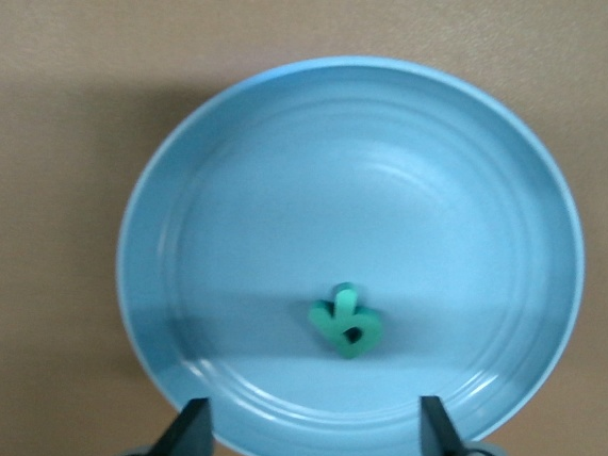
To point right at the blue plate at pixel (377,175), the image-frame shift for the gripper is up.
Compared with the jaws, the blue plate at pixel (377,175) is off to the right.
The along-axis distance from the fingertips to the blue plate at pixel (377,175) works out to 24 mm.
